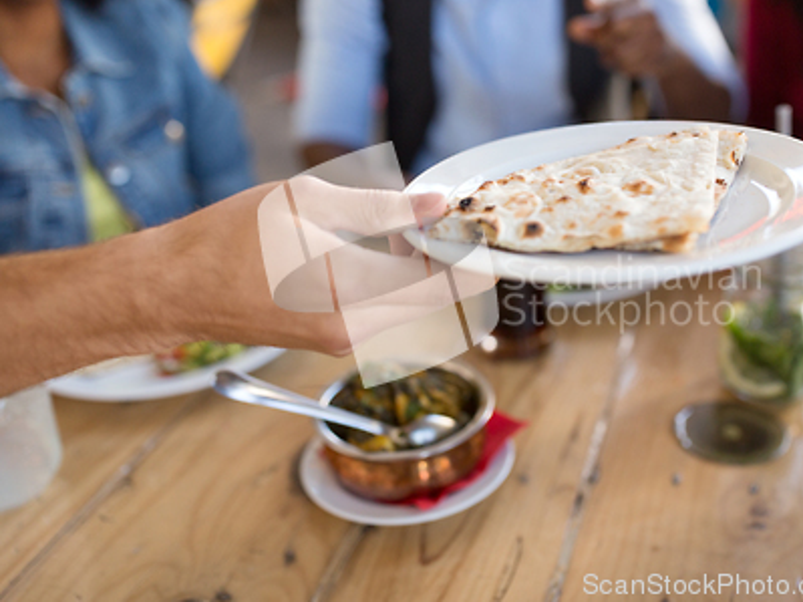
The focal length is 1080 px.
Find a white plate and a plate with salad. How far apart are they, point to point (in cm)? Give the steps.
White plate: at (733, 238), depth ≈ 65.7 cm
Plate with salad: at (162, 373), depth ≈ 94.9 cm
Difference in the image plane ≈ 45.5 cm
Depth difference = 94.9 - 65.7 = 29.2 cm
Straight-line distance = sqrt(difference in the image plane^2 + depth difference^2) = sqrt(45.5^2 + 29.2^2) = 54.1 cm
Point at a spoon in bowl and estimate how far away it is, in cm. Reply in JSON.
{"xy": [331, 413], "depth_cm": 76.2}
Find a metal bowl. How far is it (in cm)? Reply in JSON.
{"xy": [411, 462], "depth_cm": 75.1}
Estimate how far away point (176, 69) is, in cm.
142.3
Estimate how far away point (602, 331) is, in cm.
100.1
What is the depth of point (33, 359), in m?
0.748
